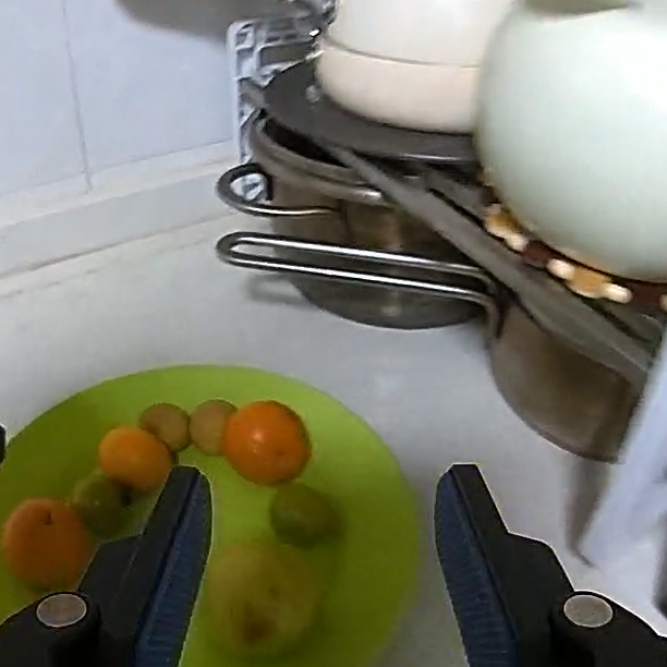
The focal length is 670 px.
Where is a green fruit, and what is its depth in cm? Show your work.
Position in the image: (303, 518)
Edges: (269, 514), (341, 514)
Size in pixels = 341 - 269 = 72 px
True size ≈ 3.3 cm
Depth = focal length × true size / size in pixels = 670 × 3.3 / 72 = 30.7 cm
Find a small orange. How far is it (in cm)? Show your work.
Position in the image: (267, 445)
Edges: (223, 443), (308, 443)
Size in pixels = 308 - 223 = 85 px
True size ≈ 4.1 cm
Depth = focal length × true size / size in pixels = 670 × 4.1 / 85 = 32.3 cm
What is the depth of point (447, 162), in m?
0.35
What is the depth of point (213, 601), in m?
0.24
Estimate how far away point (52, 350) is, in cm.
42.2
